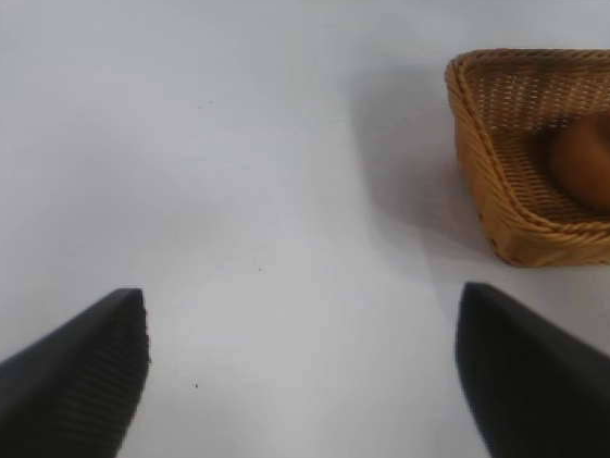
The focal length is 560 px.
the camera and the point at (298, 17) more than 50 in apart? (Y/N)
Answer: N
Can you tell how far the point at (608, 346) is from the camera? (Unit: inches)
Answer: Approximately 16.1 in.
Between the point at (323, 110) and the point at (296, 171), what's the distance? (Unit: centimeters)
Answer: Around 8.8 cm.
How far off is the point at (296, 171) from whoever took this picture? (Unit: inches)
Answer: Somewhere near 19.5 in.
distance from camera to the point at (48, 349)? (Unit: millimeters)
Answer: The point at (48, 349) sits about 92 mm away.
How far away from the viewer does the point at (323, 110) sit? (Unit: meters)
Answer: 0.549 m, roughly.
